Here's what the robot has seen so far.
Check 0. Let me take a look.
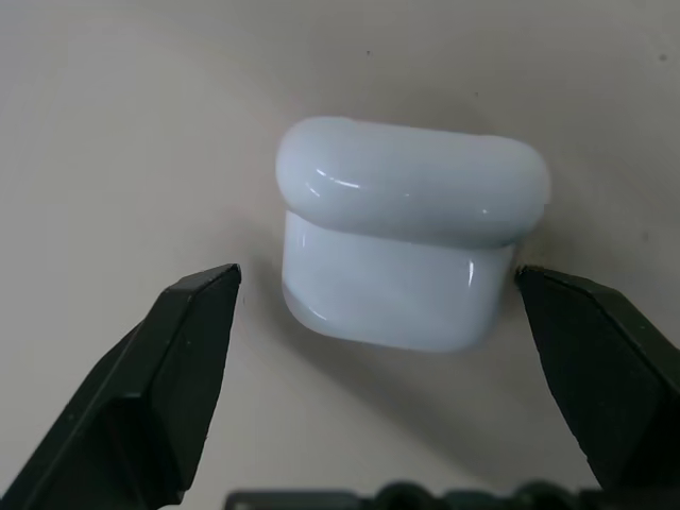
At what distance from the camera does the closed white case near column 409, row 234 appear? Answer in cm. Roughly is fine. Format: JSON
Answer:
{"result_cm": 8}
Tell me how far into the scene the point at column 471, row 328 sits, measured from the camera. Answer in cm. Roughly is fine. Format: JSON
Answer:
{"result_cm": 9}
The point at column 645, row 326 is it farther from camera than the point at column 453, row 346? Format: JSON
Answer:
{"result": false}
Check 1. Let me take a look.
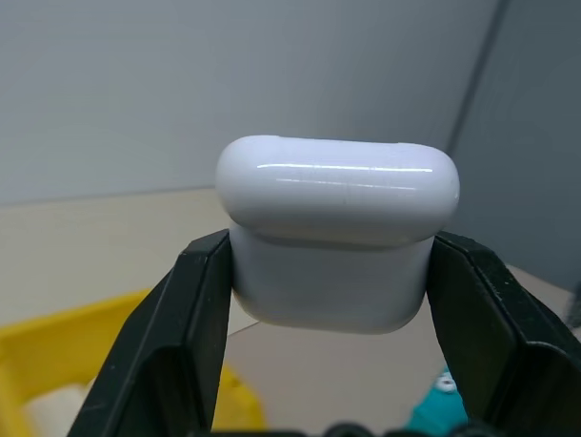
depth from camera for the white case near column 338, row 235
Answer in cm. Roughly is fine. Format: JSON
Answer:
{"result_cm": 8}
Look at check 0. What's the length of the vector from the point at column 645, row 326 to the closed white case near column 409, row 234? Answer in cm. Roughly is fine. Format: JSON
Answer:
{"result_cm": 4}
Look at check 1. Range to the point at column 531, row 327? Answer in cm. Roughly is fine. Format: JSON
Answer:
{"result_cm": 6}
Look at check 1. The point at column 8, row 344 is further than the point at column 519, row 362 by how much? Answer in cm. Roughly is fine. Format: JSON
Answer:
{"result_cm": 17}
